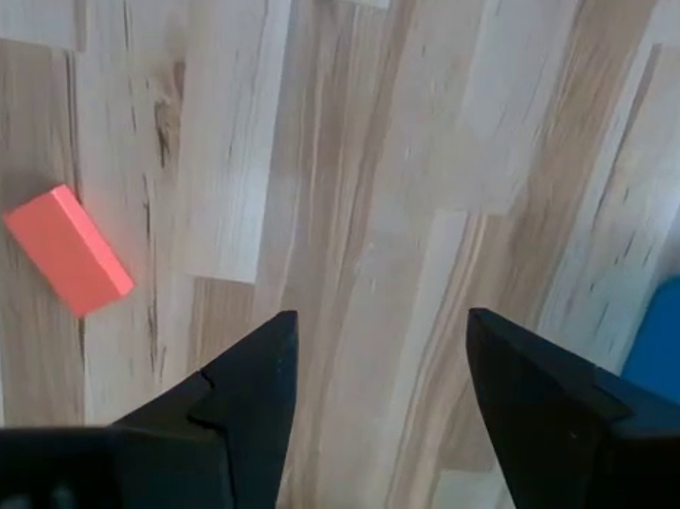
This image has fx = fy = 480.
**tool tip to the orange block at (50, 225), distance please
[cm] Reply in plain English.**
The orange block at (50, 225) is 18.8 cm away.

